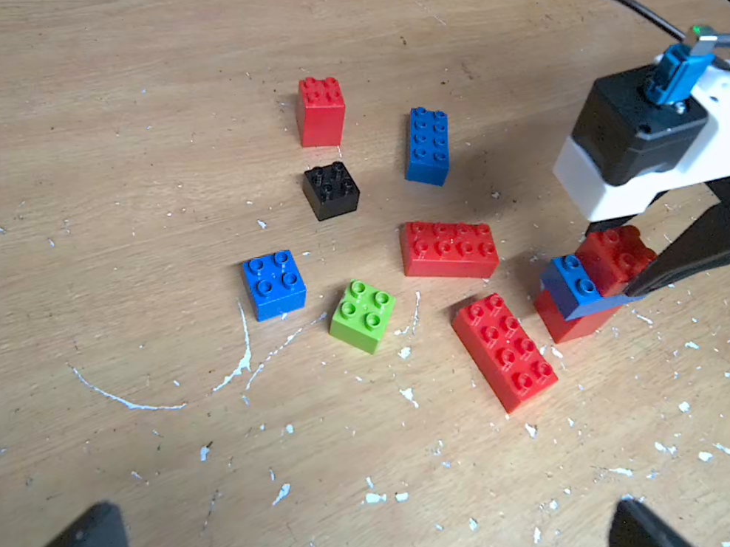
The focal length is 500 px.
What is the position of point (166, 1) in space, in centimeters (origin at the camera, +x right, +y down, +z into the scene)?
(-19.3, -24.9, 46.3)

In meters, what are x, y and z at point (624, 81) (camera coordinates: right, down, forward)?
(0.093, -0.065, 0.177)

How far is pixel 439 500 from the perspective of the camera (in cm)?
27.8

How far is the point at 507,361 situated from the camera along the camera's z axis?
1.001 feet

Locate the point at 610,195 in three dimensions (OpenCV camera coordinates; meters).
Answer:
(0.093, -0.028, 0.189)

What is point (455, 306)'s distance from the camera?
343mm

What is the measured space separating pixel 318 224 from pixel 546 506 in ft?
0.709

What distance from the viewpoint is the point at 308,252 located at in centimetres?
34.4

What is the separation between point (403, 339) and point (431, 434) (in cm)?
5.7

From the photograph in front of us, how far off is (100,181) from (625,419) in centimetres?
38.1

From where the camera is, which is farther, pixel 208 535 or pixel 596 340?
pixel 596 340

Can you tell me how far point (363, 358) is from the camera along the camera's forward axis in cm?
31.1

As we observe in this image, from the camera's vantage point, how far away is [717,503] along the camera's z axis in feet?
1.008

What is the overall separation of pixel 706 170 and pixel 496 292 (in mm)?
152

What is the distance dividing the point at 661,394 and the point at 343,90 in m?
0.329

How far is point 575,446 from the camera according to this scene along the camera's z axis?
0.309 meters

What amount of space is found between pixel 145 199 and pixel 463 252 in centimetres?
22.4

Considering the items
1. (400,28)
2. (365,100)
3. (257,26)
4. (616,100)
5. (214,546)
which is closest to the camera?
(616,100)

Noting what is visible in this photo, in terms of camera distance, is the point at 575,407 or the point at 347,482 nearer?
the point at 347,482

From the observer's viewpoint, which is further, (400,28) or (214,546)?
(400,28)

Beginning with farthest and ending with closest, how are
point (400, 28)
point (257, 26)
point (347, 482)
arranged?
point (400, 28) → point (257, 26) → point (347, 482)

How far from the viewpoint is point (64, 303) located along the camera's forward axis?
294 mm

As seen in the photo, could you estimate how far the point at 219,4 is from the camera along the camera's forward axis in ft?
1.558
